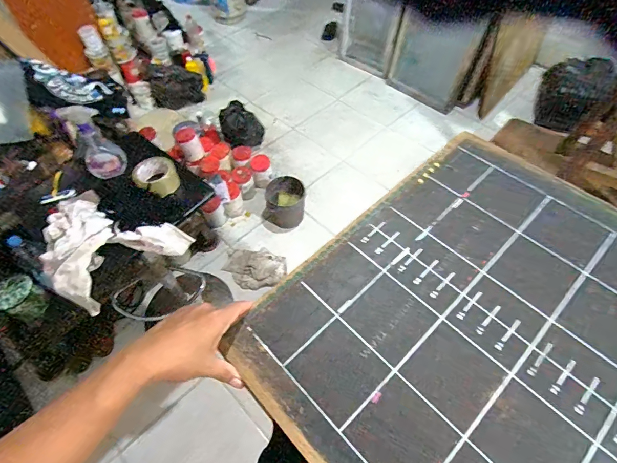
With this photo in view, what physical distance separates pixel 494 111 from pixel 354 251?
226.3cm

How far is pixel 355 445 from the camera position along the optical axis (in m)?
0.417

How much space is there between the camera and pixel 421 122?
220.0cm

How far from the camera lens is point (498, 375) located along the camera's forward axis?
1.509ft

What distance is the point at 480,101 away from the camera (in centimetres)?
225.4

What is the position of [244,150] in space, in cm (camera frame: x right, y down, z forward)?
(-34.9, -43.7, 194.3)

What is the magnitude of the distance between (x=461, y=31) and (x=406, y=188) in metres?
1.929

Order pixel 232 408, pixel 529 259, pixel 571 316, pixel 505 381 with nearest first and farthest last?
pixel 505 381, pixel 571 316, pixel 529 259, pixel 232 408

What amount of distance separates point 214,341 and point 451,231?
1.293 ft

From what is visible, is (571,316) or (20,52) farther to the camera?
(20,52)

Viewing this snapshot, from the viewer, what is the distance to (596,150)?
5.387 feet

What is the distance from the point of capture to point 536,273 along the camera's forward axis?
1.768 ft

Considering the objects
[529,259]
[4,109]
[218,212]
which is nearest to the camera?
[529,259]

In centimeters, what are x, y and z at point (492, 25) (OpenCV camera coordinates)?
(94.3, -106.3, 192.0)

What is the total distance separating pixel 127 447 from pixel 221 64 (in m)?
2.431

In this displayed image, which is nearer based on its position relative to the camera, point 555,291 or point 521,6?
point 555,291

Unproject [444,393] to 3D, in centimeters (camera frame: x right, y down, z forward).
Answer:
(16.3, 19.5, 44.7)

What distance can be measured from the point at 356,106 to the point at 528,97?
1082 mm

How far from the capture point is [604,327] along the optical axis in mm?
493

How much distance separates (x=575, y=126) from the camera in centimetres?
175.1

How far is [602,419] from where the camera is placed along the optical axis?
1.416 feet

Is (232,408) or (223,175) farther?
(223,175)

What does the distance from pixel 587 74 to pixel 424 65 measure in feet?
2.933
